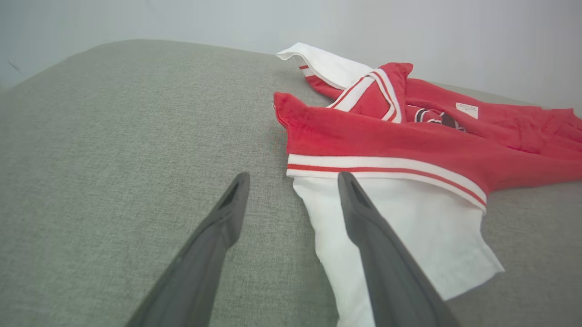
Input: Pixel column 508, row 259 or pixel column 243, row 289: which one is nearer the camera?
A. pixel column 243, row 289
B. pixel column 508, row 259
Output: A. pixel column 243, row 289
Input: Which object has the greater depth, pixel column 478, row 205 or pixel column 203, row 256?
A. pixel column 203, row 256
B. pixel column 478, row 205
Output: B. pixel column 478, row 205
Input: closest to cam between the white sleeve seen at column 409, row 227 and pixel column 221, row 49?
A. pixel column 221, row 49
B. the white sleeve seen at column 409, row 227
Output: B. the white sleeve seen at column 409, row 227
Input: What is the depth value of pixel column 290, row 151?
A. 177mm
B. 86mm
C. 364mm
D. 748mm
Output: A. 177mm
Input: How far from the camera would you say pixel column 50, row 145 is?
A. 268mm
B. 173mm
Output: B. 173mm
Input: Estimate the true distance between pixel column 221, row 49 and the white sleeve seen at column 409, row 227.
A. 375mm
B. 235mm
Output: A. 375mm
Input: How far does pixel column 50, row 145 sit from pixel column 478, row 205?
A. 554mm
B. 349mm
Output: B. 349mm
